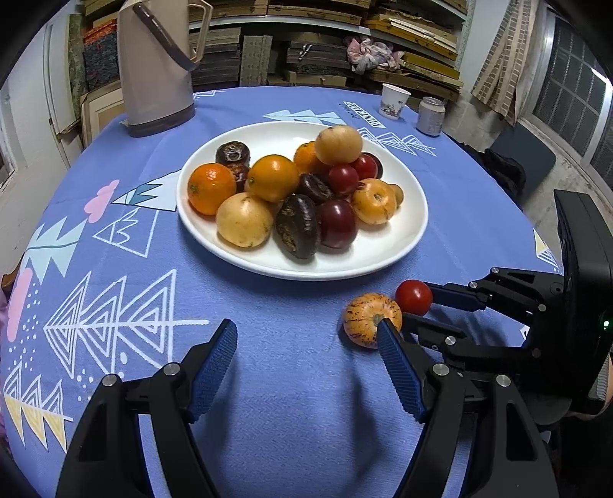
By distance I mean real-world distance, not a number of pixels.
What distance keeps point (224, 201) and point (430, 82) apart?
1.686 metres

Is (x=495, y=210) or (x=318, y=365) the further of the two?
(x=495, y=210)

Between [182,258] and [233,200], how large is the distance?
7.0 cm

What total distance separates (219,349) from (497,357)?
14.9cm

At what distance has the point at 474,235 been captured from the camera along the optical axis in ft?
0.843

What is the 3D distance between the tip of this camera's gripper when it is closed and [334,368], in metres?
0.047

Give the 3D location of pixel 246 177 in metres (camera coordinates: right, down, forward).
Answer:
(-0.060, -0.080, 0.213)

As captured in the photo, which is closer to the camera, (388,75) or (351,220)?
(351,220)

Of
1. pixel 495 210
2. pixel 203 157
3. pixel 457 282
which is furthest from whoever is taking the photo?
pixel 495 210

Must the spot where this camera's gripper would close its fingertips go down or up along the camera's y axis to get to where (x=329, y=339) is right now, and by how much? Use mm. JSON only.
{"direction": "down", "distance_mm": 22}

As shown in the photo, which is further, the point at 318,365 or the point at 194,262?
the point at 194,262

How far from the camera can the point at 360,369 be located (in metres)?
0.150

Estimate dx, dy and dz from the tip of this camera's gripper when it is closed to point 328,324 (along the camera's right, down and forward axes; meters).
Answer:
(0.015, 0.012, 0.037)

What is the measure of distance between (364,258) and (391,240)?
3.6 centimetres

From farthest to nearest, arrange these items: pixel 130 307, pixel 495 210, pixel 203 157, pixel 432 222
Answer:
1. pixel 495 210
2. pixel 432 222
3. pixel 203 157
4. pixel 130 307

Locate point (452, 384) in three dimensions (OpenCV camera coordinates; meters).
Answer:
(0.051, 0.043, 0.063)

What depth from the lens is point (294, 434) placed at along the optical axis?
0.118m

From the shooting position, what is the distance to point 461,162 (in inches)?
15.74

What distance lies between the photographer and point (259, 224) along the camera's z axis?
0.173 m

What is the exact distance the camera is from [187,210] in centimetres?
17.6

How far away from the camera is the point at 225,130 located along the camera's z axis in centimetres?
33.7

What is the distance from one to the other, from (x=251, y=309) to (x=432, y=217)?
239mm

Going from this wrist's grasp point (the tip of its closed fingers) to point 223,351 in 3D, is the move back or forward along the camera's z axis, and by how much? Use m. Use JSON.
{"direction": "back", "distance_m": 0.031}

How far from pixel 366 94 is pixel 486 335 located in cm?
76.3

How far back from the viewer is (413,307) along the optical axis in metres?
0.160

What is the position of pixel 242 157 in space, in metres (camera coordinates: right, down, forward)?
(-0.073, -0.117, 0.240)

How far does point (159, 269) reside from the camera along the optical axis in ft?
0.577
